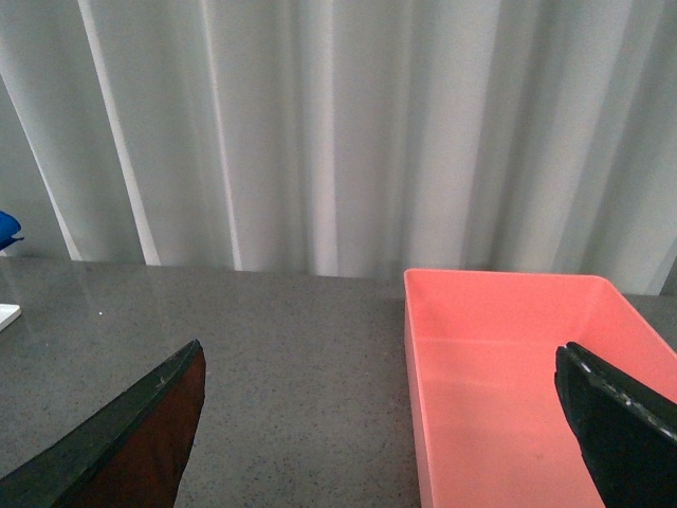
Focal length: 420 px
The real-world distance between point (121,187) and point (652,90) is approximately 781 millimeters.
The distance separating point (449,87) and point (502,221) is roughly 227 millimeters.
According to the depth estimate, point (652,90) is 535 millimeters from the camera.
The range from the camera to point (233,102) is 583 millimeters.
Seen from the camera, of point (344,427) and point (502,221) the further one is point (502,221).
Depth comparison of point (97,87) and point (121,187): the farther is point (121,187).
